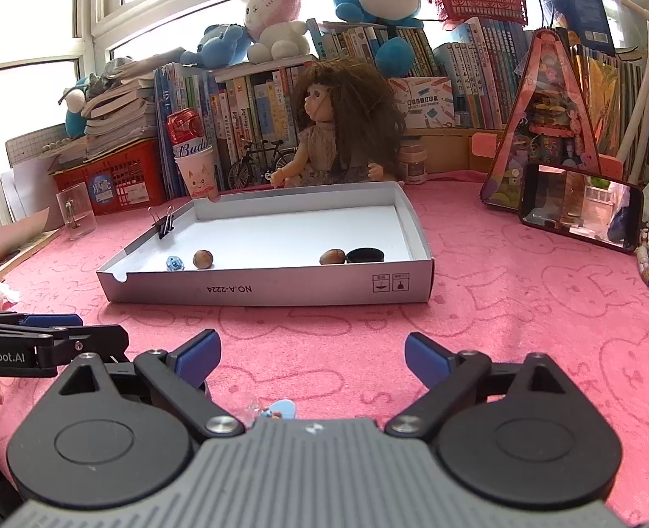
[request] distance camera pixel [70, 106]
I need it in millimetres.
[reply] 526 millimetres
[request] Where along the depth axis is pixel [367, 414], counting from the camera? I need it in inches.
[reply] 5.9 inches
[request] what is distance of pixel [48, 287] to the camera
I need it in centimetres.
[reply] 31.1 centimetres
